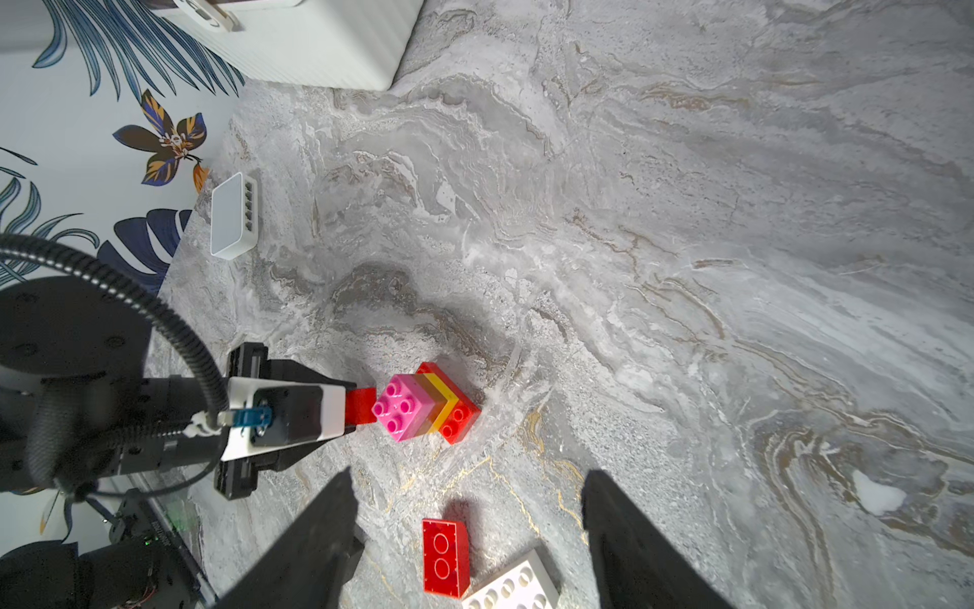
Compute the distance along the gripper's forward axis from the finger tips to the loose red brick near [445, 555].
1) 16.3 cm
2) 9.1 cm

2

How far is the loose red brick near [445, 555] laterally from where the fingertips are?
1) 2.3 cm right
2) 2.3 cm left

2

In this picture, how far from the camera is the pink brick near [403, 406]?
1) 23.8 cm
2) 11.3 cm

1

up/down in my cam frame to face the loose red brick near [445, 555]
1) down
2) up

1

